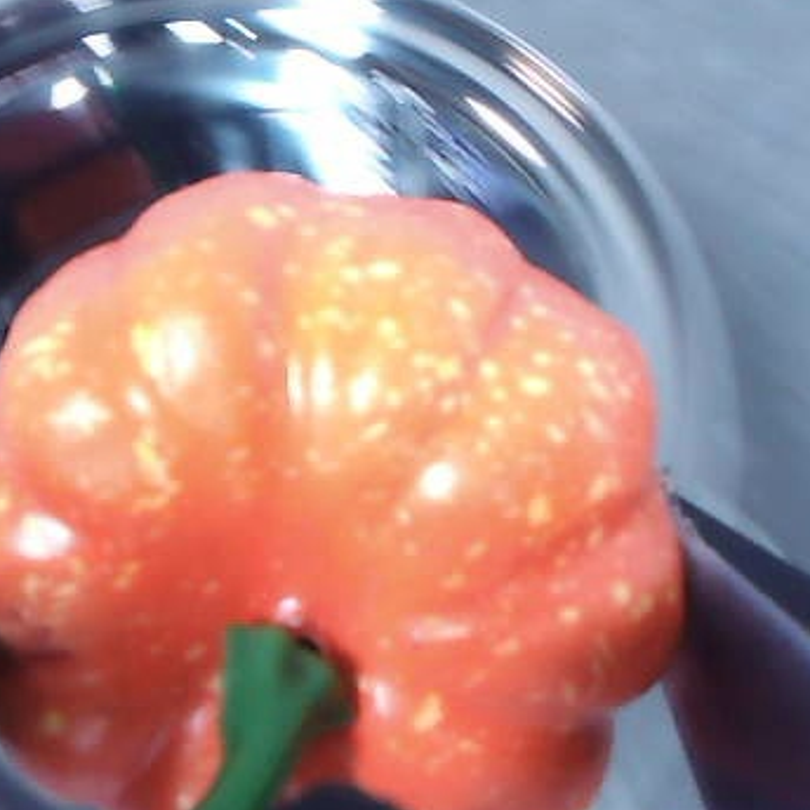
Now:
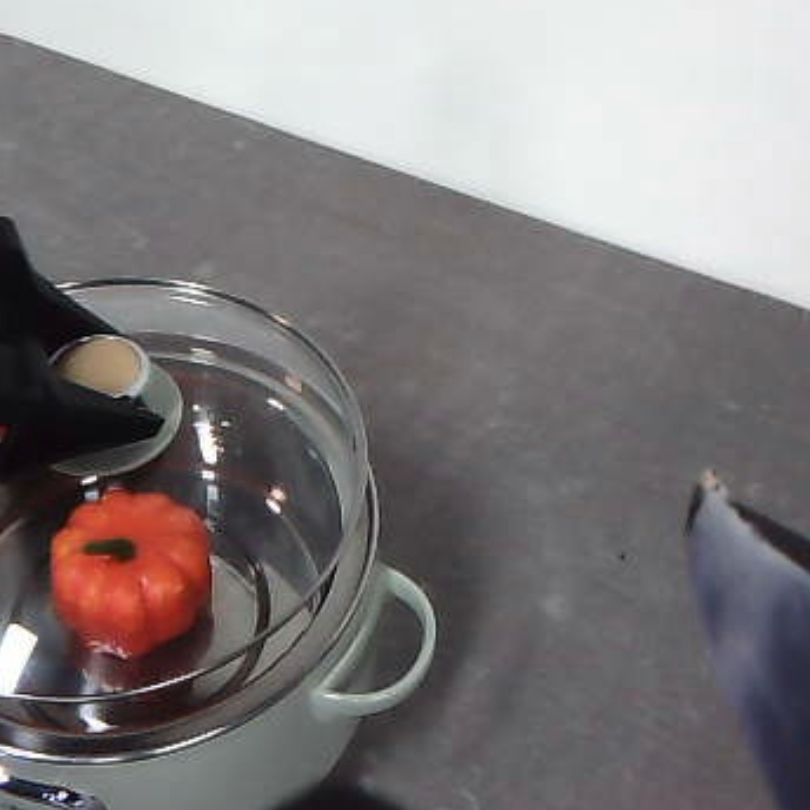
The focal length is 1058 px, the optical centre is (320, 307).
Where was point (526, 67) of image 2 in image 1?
out of view
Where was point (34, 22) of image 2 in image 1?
out of view
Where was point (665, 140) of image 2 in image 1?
out of view
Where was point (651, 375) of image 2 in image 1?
out of view
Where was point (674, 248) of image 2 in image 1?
out of view
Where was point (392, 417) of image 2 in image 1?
[695, 117]
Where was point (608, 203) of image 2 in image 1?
out of view
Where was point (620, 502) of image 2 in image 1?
out of view
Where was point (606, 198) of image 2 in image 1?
out of view
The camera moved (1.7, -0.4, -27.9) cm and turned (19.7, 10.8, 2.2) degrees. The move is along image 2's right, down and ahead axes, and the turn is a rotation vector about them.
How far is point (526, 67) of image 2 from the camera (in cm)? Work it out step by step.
In image 1: out of view, so can't triangulate
Depth ≈ 82.6 cm
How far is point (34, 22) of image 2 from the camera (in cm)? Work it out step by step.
In image 1: out of view, so can't triangulate
Depth ≈ 107.0 cm
